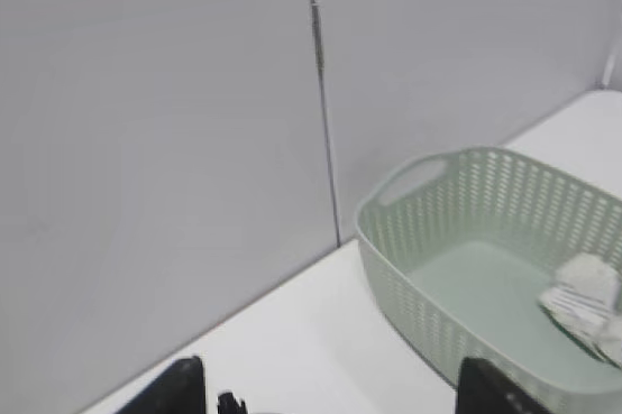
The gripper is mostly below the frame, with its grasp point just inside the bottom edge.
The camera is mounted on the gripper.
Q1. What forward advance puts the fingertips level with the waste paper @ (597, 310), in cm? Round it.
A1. 25

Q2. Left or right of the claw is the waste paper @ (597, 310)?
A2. right

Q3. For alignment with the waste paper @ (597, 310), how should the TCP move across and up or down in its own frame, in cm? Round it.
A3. right 19; down 10

